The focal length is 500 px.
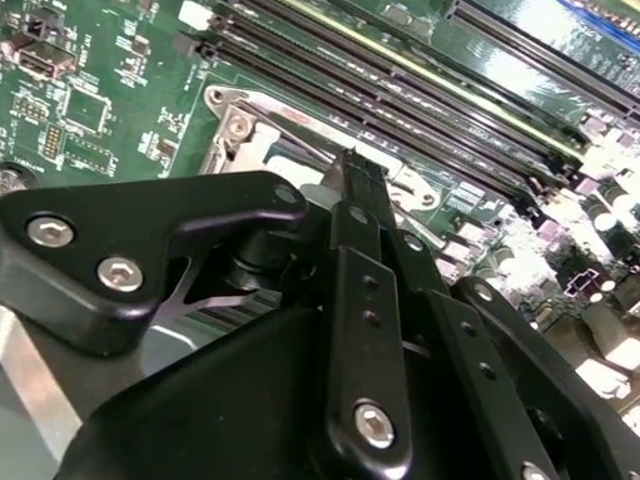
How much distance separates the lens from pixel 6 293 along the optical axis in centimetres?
7.0

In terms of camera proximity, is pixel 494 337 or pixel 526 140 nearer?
pixel 494 337

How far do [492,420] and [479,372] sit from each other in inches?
0.41

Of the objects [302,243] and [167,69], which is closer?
[302,243]

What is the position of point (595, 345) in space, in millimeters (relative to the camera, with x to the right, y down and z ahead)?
(121, 46, 221)

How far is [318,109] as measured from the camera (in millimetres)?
185

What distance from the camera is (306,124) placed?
0.188 m

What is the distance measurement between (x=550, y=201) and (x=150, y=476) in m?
0.171

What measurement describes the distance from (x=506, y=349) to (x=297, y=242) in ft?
0.169

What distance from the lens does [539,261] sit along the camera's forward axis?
0.220 meters

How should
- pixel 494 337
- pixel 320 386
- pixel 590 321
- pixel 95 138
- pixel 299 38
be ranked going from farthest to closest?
pixel 590 321
pixel 95 138
pixel 299 38
pixel 494 337
pixel 320 386

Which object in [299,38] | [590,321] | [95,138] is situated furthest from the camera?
[590,321]

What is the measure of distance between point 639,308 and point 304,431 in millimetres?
199

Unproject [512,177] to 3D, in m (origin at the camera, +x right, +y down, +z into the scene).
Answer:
(0.075, -0.025, 0.193)

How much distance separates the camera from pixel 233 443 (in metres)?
0.062

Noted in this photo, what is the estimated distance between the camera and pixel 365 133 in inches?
7.47

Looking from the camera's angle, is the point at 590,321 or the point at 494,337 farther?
the point at 590,321

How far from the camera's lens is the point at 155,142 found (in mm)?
197

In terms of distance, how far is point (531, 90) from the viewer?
0.178 m

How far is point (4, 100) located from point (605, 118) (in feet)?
0.760

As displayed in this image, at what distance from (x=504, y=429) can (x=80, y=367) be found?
6.2 centimetres

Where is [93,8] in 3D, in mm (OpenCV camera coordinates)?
(-80, -82, 169)

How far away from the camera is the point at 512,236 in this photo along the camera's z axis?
0.700 feet
